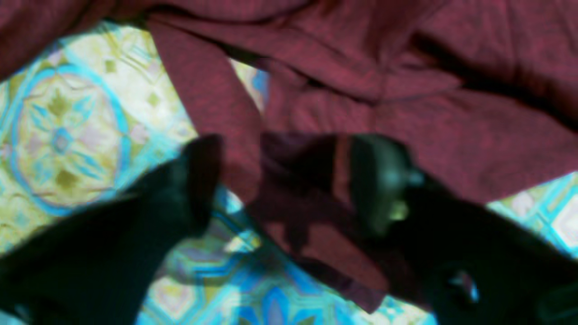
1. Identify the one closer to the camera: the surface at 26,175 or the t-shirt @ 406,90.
the t-shirt @ 406,90
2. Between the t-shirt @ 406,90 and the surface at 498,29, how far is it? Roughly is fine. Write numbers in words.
two inches
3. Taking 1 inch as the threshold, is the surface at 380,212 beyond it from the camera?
yes
